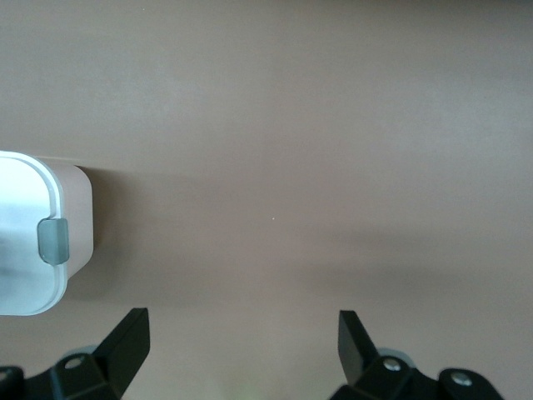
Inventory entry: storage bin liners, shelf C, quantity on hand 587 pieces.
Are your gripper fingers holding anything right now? No, there is nothing between the gripper fingers.
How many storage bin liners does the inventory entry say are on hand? 587 pieces
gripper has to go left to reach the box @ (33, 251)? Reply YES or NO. YES.
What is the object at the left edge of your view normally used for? It looks like a lidded container, which is normally used for storing things such as food.
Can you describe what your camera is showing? A whitish container with a pale lid and a grey-blue clip sits at the left edge of a plain, light greyish surface, with two black gripper fingers at the bottom of the view.
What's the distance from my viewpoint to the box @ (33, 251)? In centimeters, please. 44.0 cm.
